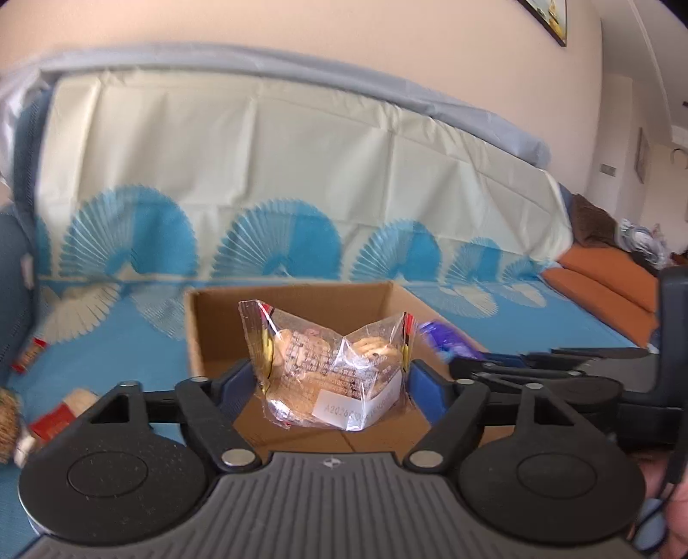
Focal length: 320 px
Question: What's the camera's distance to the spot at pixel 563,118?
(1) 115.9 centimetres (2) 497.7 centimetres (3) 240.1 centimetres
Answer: 1

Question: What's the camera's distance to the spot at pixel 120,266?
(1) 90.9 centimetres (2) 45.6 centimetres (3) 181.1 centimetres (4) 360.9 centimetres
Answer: 2

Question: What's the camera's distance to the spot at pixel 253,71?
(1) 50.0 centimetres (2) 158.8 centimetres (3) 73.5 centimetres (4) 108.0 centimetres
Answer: 1

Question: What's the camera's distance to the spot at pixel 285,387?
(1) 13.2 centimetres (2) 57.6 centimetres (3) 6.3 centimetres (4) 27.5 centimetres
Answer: 1

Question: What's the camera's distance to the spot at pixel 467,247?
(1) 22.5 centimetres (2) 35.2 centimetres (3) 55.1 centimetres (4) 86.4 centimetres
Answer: 4

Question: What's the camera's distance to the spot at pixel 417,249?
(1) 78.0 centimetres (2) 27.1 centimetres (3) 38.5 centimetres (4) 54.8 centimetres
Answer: 1

